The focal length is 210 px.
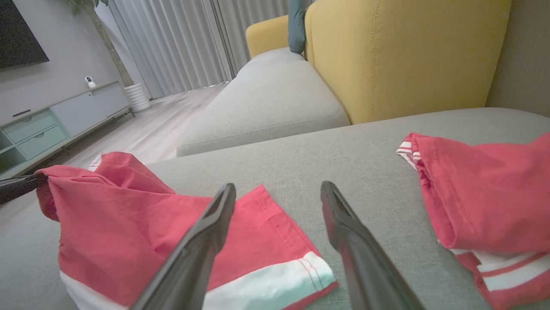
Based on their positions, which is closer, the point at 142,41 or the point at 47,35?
the point at 47,35

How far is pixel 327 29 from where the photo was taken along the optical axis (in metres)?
0.83

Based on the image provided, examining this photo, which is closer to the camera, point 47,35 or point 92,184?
point 92,184

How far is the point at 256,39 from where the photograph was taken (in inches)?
99.29

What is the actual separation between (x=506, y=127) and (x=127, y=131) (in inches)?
112.09

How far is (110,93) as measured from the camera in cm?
250.5

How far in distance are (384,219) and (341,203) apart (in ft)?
0.50

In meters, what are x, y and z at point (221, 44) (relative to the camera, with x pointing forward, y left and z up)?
(3.284, 0.847, 1.995)

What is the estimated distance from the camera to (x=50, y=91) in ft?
7.01

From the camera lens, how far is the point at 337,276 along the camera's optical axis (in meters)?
0.18

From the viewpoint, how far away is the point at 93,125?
224.3 centimetres

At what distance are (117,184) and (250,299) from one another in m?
0.22

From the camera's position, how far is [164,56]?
3434 mm

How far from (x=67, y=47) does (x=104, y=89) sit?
66.5 cm

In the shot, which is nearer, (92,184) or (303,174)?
(92,184)

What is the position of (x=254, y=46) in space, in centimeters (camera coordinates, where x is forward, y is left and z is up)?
(257.2, 26.2, 153.7)

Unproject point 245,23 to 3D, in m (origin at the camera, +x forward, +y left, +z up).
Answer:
(3.164, 0.461, 2.261)

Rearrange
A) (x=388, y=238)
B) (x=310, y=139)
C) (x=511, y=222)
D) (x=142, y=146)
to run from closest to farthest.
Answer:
1. (x=511, y=222)
2. (x=388, y=238)
3. (x=310, y=139)
4. (x=142, y=146)

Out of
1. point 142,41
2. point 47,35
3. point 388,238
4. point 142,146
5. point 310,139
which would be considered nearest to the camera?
point 388,238

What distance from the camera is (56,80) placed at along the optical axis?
7.234ft

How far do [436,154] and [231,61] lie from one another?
12.548 ft

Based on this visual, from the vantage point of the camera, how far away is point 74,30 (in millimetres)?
2456

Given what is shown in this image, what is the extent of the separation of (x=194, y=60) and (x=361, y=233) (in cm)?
409.5
